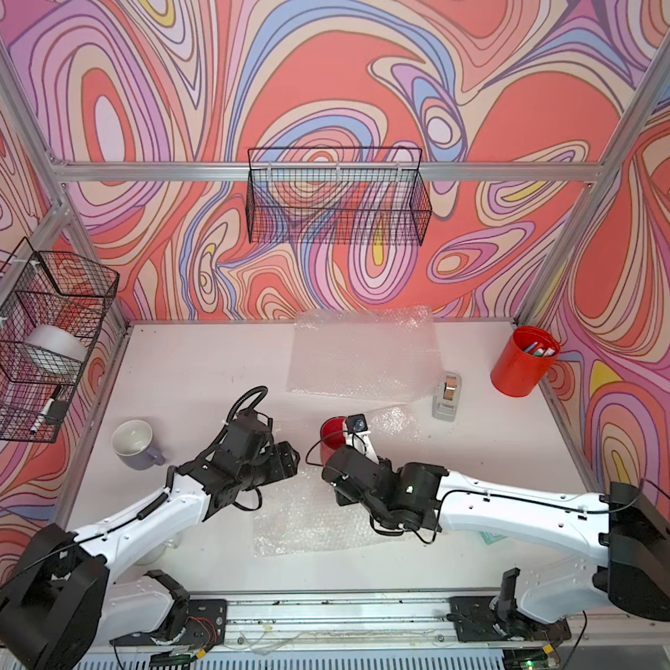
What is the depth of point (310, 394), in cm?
105.5
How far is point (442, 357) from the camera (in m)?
1.137
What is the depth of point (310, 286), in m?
1.180
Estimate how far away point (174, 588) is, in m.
0.656
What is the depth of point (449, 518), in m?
0.518
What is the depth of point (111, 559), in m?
0.443
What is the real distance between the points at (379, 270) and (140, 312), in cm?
70.4
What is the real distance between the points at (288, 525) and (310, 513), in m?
0.052
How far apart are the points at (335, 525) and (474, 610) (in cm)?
28.9
